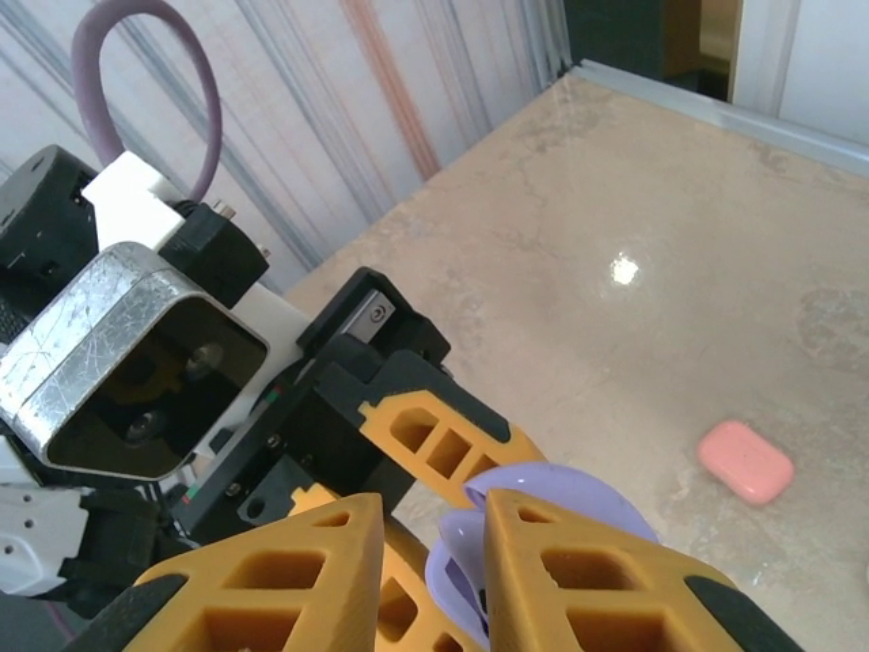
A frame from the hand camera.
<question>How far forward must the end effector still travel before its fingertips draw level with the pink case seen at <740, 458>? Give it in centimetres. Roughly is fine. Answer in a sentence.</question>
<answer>Along the tool axis, the pink case seen at <740, 458> sits beyond the tool tip by 24 centimetres.</answer>
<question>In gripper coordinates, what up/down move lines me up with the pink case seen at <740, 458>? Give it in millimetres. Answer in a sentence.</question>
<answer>The TCP, moving up or down in the gripper's frame to center on the pink case seen at <740, 458>, needs to go 195 millimetres down.</answer>
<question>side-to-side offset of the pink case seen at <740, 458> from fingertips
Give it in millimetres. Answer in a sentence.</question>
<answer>Measured left/right from the fingertips, the pink case seen at <740, 458> sits 226 millimetres right.</answer>
